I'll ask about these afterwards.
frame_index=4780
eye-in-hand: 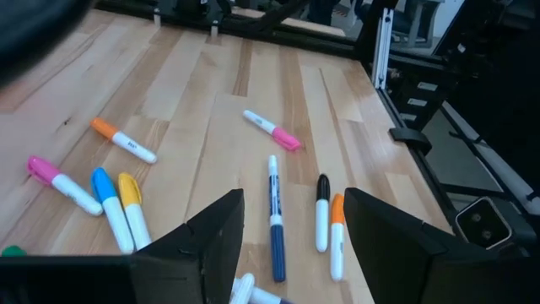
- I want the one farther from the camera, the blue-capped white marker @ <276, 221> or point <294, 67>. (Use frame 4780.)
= point <294, 67>
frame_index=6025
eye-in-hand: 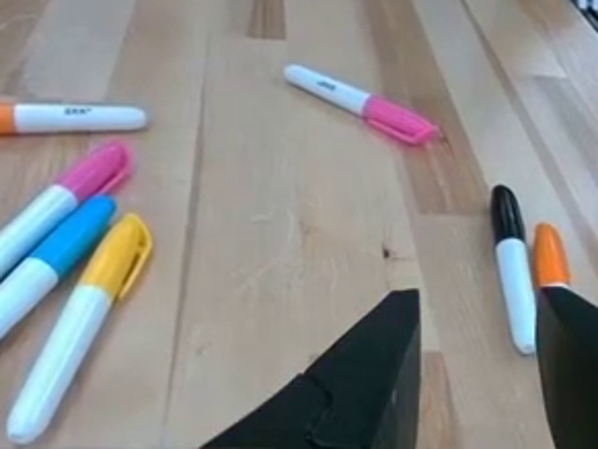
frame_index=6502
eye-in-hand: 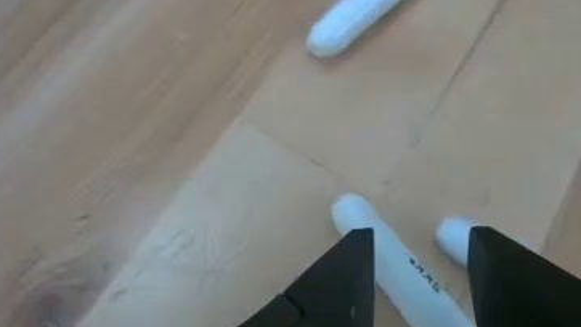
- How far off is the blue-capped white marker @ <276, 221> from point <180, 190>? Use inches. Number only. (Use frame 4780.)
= 3.7
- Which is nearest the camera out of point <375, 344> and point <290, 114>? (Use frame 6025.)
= point <375, 344>
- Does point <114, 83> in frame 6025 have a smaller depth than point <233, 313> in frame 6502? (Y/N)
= N
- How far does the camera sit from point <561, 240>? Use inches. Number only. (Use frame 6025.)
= 10.5
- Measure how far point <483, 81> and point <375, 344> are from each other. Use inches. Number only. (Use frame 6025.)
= 13.2
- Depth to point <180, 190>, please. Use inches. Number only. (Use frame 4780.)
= 10.1
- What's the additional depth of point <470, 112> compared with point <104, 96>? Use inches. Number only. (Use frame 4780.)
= 76.2
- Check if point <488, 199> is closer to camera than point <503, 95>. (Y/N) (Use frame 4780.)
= Y
